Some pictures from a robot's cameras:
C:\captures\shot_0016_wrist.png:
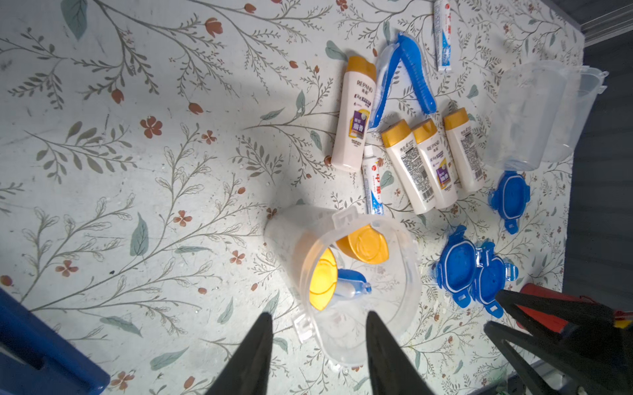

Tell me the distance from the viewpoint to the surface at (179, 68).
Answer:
19.8 cm
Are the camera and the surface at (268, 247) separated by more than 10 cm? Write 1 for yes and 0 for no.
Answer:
1
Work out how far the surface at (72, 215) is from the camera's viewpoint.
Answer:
17.4 cm
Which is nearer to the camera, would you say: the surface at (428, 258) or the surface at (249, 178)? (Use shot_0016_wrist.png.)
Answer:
the surface at (249, 178)
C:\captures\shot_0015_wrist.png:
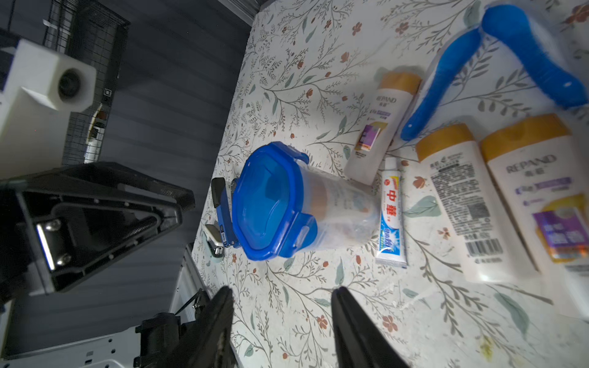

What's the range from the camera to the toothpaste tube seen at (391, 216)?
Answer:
21.6 cm
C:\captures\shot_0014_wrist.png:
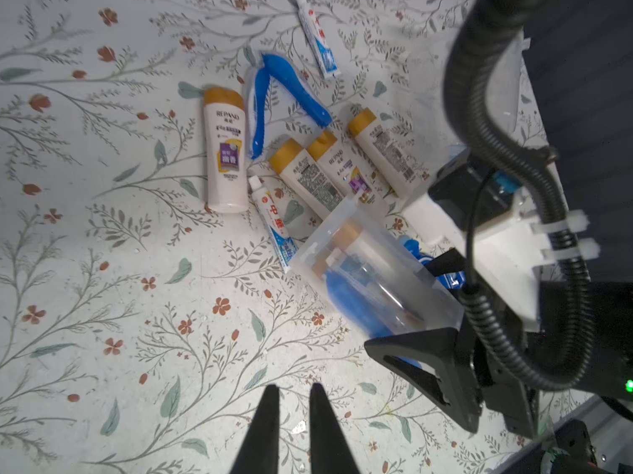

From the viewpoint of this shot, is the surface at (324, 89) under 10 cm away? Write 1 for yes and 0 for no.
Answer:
0
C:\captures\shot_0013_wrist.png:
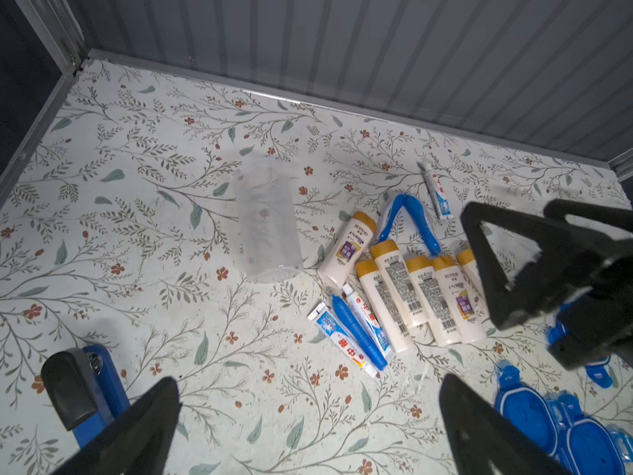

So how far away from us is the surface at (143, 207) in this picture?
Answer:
36.1 cm
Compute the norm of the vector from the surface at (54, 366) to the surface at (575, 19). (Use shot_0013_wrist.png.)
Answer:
78.1 cm
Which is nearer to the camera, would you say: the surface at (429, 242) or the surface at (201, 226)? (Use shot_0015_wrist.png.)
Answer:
the surface at (429, 242)
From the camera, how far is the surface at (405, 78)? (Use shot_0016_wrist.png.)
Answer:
30.3 cm
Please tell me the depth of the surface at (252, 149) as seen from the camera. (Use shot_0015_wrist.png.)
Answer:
48.0 cm
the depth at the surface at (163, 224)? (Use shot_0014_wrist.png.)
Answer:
25.3 cm
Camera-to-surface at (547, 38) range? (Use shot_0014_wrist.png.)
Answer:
61.1 cm
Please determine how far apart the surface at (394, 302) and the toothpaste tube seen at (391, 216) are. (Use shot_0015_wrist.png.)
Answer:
8.1 cm
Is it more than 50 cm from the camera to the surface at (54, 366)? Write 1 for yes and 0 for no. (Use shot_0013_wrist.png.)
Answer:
0
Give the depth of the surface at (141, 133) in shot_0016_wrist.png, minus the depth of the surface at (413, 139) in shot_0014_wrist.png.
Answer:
-23.0 cm
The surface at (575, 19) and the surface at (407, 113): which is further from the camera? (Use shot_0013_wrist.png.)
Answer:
the surface at (407, 113)
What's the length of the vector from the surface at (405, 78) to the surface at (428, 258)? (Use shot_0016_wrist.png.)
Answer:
25.0 cm
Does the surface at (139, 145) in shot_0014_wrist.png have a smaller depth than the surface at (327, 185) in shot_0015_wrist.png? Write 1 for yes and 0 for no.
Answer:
0
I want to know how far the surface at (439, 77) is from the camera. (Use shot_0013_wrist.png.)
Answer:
50.8 cm
